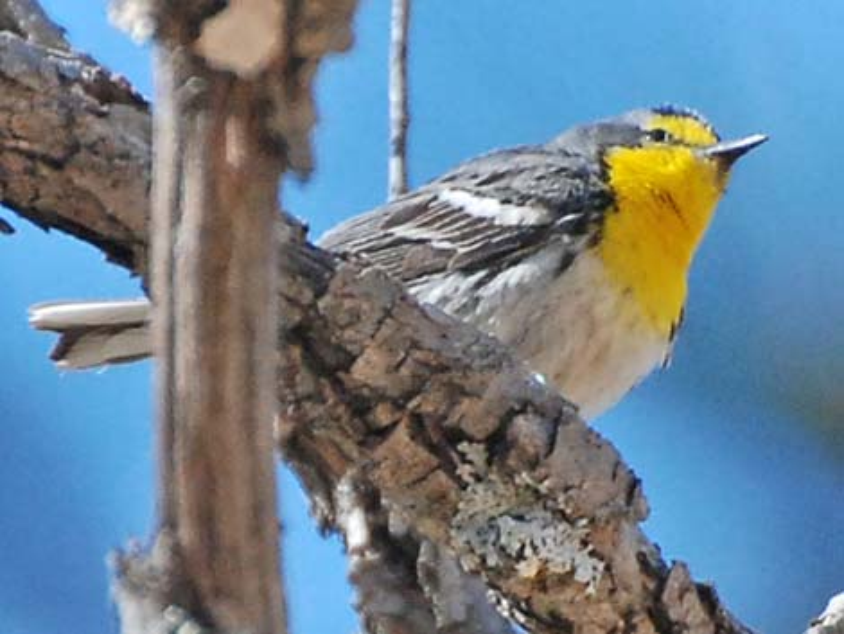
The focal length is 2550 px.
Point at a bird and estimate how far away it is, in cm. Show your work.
Position in the image: (527, 252)
Edges: (31, 322), (764, 139)
Size in pixels = sqrt((764 - 31)^2 + (322 - 139)^2) = 755 px
Real size: about 10.7 cm
Depth = focal length * real size / size in pixels = 2550 * 10.7 / 755 = 36.1 cm
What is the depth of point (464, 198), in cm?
37.9
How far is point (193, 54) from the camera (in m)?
0.170
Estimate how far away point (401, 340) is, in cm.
25.5
